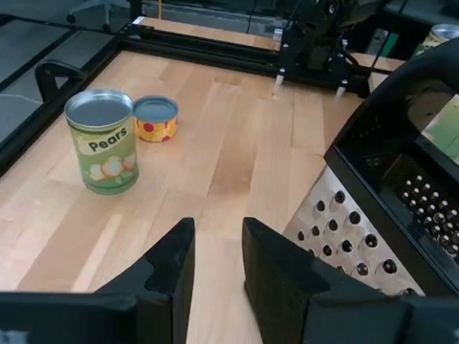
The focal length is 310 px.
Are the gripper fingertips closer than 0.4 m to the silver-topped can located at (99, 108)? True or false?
True
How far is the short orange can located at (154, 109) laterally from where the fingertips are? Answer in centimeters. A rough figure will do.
Left 6 cm
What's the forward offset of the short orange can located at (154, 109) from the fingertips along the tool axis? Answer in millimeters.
329 mm
